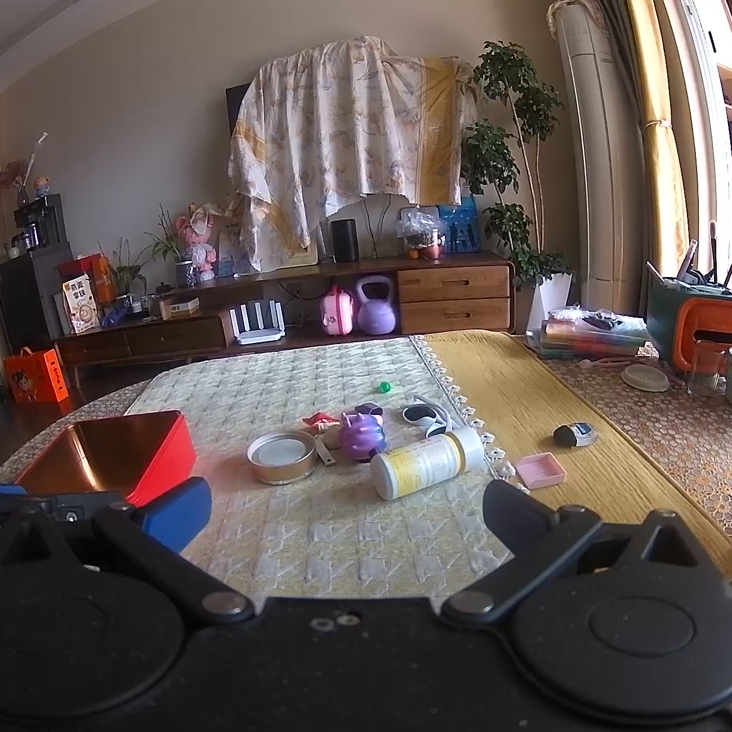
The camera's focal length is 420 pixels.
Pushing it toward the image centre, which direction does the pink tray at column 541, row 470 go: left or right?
left
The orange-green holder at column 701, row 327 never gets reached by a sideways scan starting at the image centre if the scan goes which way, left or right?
left
